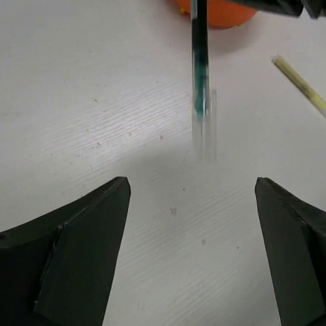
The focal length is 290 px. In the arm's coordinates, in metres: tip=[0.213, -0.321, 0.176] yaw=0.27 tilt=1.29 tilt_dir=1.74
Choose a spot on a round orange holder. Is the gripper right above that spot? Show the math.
Round orange holder: pixel (216, 10)
Spot straight below the gripper: (145, 226)
Gap right in the picture ≈ 0.062 m
Gap up in the picture ≈ 0.258 m
Picture right, in the arm's axes = (cos(yaw), sin(yaw)) = (cos(0.27), sin(0.27)) = (0.964, 0.267)
Picture up, in the arm's axes = (-sin(yaw), cos(yaw)) = (-0.267, 0.964)
Move = gap right × picture right + gap up × picture up = 0.062 × (0.964, 0.267) + 0.258 × (-0.267, 0.964) = (-0.009, 0.265) m
Target = tip + move = (0.213, -0.321) + (-0.009, 0.265) = (0.204, -0.056) m
Distance to move = √((-0.009)² + 0.265²) = 0.265 m
Lined up (within 0.02 m)? 0.265 ≥ 0.02, so no
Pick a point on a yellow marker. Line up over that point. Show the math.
Yellow marker: pixel (303, 86)
Spot straight below the gripper: (145, 226)
Gap right in the picture ≈ 0.214 m
Gap up in the picture ≈ 0.206 m
Picture right, in the arm's axes = (cos(yaw), sin(yaw)) = (cos(0.27), sin(0.27)) = (0.964, 0.267)
Picture up, in the arm's axes = (-sin(yaw), cos(yaw)) = (-0.267, 0.964)
Move = gap right × picture right + gap up × picture up = 0.214 × (0.964, 0.267) + 0.206 × (-0.267, 0.964) = (0.151, 0.256) m
Target = tip + move = (0.213, -0.321) + (0.151, 0.256) = (0.364, -0.065) m
Distance to move = √(0.151² + 0.256²) = 0.297 m
Lined up already (within 0.02 m)? 0.297 ≥ 0.02, so no
